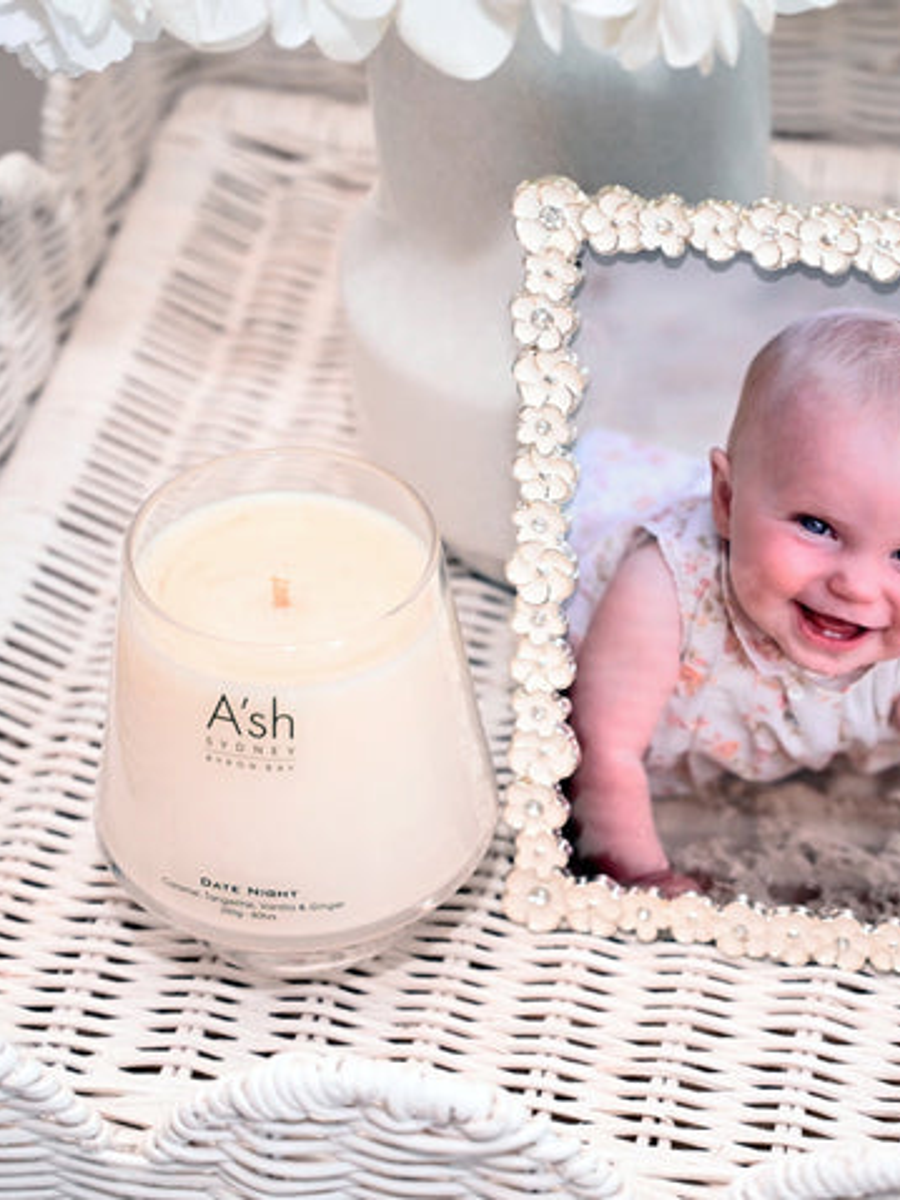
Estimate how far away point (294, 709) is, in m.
0.550
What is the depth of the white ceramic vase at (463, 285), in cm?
64.0
